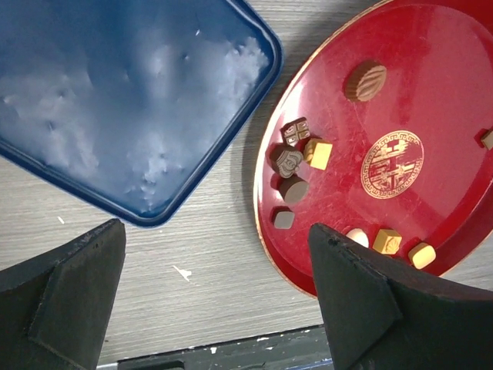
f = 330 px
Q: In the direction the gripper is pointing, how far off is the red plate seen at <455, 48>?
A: The red plate seen at <455, 48> lies ahead of the gripper tips, along the gripper axis, by 20.1 cm.
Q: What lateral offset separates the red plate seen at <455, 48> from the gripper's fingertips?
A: Centering the tool tip on the red plate seen at <455, 48> calls for a sideways translation of 21.2 cm to the right.
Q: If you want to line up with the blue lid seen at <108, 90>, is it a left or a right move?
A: The side of the gripper that the blue lid seen at <108, 90> is on is the left.
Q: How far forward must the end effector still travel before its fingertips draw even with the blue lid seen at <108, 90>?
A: Along the gripper's pointing direction, the blue lid seen at <108, 90> lies ahead of the fingertips by 12.7 cm.
